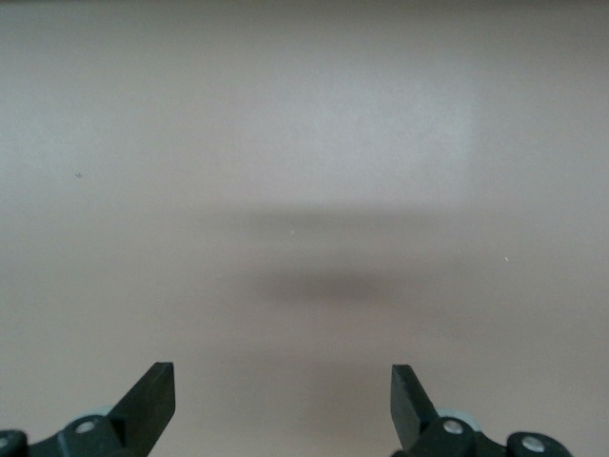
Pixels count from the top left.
Which is more close to camera, the point at (450, 349) or the point at (86, 407)?
The point at (450, 349) is nearer.
What's the distance to the point at (44, 259) from the camera position?
It's 21.3 inches away.
Depth estimate for the point at (35, 232), please.
Estimated at 21.0 inches.
Kindly provide the distance between the point at (86, 407) and the point at (43, 265).
~9.3 inches
Distance from the point at (84, 215) to the point at (93, 287)?
Roughly 4.2 inches.
distance camera the point at (93, 287)
21.2 inches or so.
Estimate the camera's range to the point at (84, 215).
20.5 inches, roughly.
